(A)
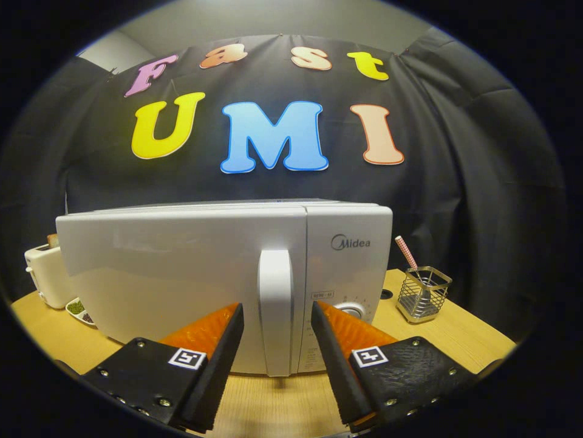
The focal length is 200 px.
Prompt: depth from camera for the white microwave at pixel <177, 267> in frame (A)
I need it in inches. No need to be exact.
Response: 5 inches

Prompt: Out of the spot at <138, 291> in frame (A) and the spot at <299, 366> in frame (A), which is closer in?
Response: the spot at <138, 291> in frame (A)

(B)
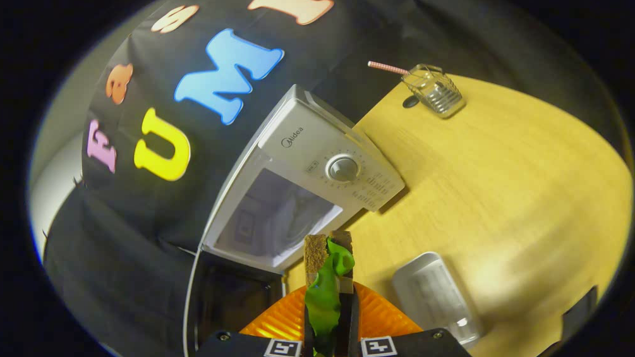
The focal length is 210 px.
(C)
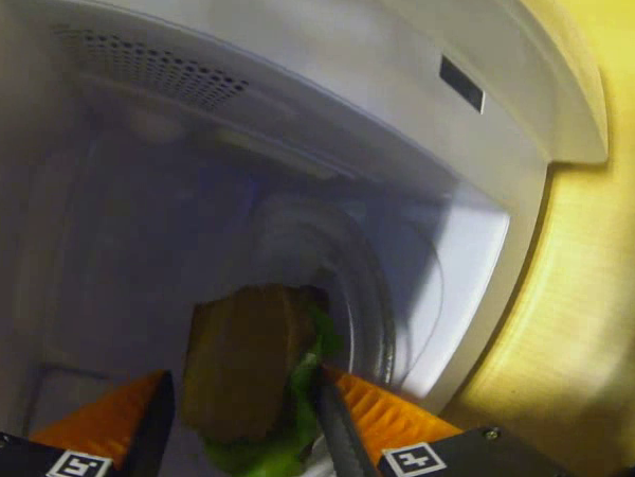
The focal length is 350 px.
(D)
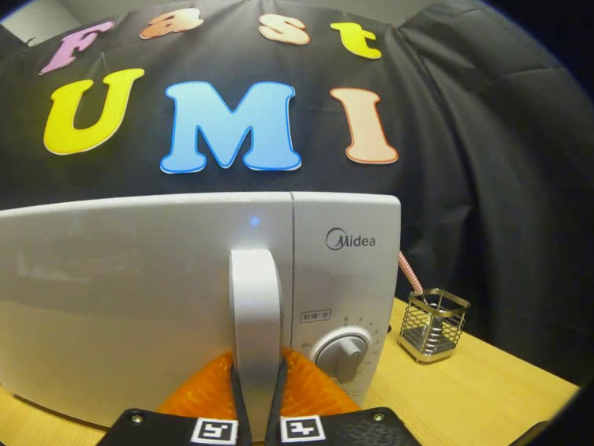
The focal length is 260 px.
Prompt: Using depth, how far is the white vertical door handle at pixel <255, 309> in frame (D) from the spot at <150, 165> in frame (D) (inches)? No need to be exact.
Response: 23 inches

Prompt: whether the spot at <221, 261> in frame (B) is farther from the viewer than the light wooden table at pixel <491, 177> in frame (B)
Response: yes

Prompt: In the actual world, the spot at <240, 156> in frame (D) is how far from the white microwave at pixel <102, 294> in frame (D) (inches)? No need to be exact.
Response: 21 inches

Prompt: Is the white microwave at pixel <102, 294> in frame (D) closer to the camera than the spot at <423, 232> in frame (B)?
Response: yes

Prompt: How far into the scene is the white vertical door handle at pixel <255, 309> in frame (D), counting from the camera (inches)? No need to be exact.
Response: 4 inches

